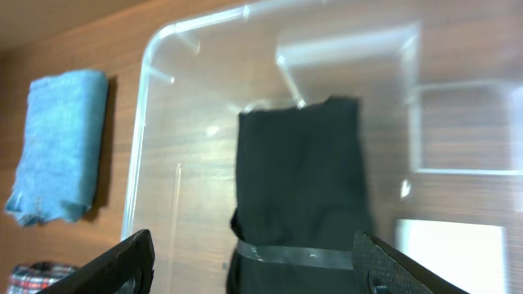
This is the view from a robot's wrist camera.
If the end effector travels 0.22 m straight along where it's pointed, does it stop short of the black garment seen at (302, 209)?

no

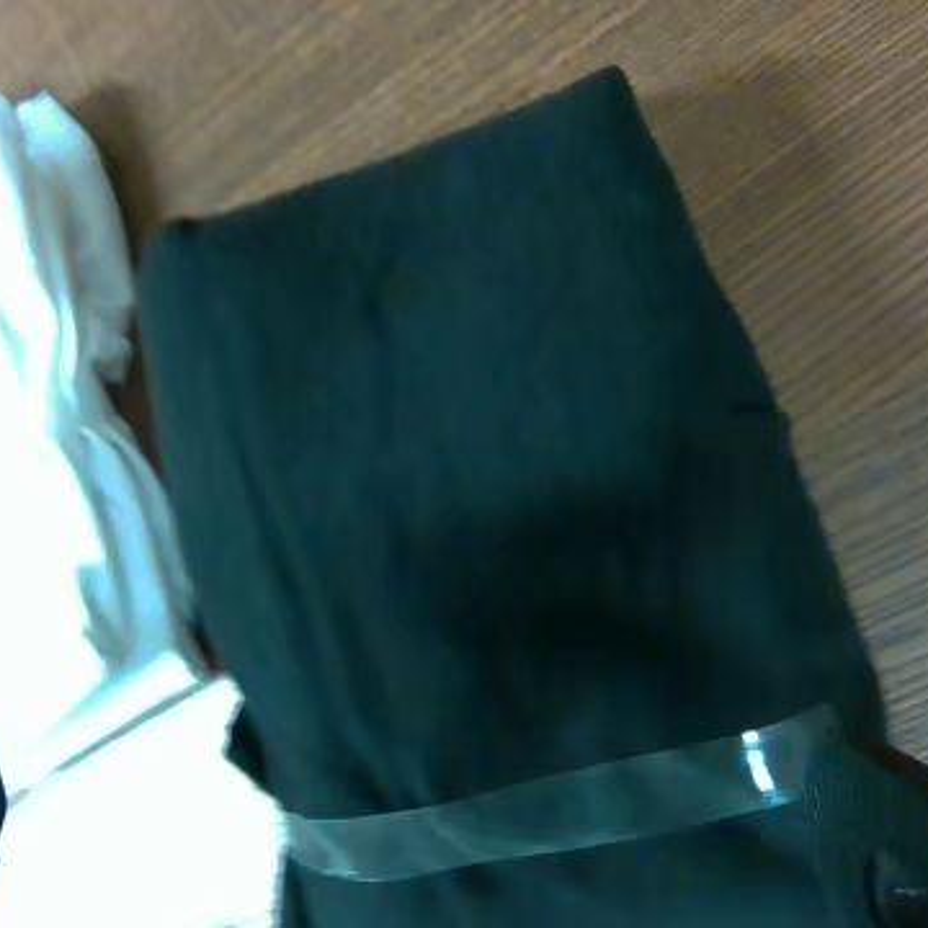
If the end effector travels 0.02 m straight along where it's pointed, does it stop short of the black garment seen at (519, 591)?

yes

